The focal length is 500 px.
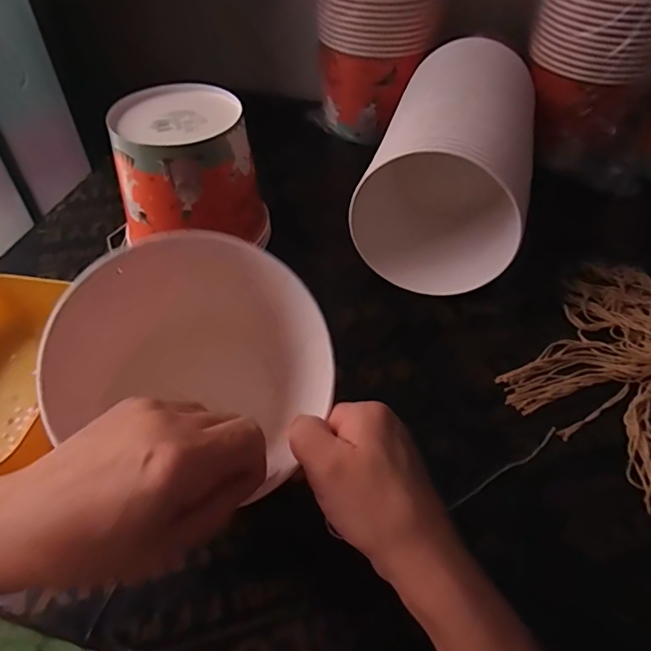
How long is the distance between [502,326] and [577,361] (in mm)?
76

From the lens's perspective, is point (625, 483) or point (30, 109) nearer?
point (625, 483)

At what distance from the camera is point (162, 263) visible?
1.050ft

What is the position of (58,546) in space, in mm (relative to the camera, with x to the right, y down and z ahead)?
(-107, 88, 199)

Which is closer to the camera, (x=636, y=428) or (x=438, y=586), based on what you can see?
(x=438, y=586)

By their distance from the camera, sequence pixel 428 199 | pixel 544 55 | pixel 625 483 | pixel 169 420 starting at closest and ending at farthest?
pixel 169 420
pixel 625 483
pixel 428 199
pixel 544 55

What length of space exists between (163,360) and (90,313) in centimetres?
6.3

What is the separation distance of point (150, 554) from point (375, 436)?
4.69 inches

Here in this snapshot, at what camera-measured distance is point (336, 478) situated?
0.248m

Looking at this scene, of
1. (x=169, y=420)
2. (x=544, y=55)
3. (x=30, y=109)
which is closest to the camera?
(x=169, y=420)

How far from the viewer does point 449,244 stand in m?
0.586

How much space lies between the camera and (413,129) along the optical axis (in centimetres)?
52.3

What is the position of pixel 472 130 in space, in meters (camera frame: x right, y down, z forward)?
(0.150, -0.199, 0.509)

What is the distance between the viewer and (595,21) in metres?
0.570

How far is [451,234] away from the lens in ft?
1.909

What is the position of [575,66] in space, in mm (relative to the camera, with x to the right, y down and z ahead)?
(304, -315, 608)

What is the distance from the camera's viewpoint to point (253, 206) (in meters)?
0.554

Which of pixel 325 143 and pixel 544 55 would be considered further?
pixel 325 143

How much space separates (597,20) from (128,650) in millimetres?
751

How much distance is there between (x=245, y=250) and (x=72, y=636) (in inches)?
11.09

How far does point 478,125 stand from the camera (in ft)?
1.671

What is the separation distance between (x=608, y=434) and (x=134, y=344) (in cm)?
39.1

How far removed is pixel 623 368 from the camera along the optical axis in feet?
1.553
